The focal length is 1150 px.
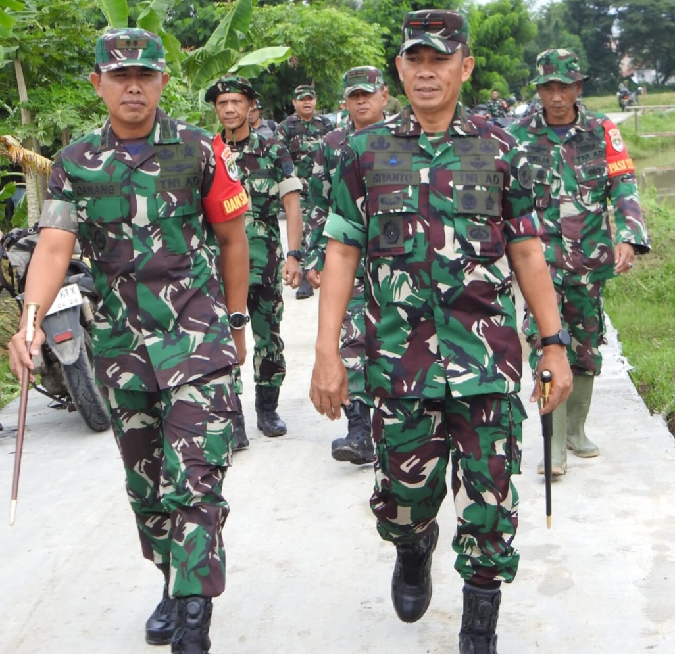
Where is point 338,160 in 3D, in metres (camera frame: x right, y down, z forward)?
(0.00, -0.55, 3.83)

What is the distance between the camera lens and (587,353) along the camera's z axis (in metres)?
6.04

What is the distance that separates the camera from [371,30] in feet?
87.0

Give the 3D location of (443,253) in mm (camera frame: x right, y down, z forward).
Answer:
(336, -233, 3638)

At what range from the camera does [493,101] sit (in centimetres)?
3083

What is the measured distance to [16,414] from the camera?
811cm

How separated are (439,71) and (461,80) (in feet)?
0.40

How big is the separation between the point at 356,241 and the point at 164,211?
0.66 metres

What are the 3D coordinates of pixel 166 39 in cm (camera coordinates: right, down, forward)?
(-195, -329, 1315)

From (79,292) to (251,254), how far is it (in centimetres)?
123

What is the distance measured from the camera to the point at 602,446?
637cm

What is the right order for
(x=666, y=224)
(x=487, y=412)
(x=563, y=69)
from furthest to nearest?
(x=666, y=224)
(x=563, y=69)
(x=487, y=412)

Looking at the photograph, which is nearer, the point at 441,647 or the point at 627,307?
the point at 441,647

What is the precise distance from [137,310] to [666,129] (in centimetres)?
4130

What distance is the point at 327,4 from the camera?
3043 cm

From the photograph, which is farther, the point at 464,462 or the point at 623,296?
the point at 623,296

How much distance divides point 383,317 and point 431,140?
1.96 ft

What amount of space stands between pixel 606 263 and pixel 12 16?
605cm

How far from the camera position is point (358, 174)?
3758 mm

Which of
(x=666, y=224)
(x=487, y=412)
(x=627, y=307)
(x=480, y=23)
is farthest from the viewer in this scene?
(x=480, y=23)

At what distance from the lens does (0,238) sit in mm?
7491

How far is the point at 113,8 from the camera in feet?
39.9

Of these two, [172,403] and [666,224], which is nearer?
[172,403]
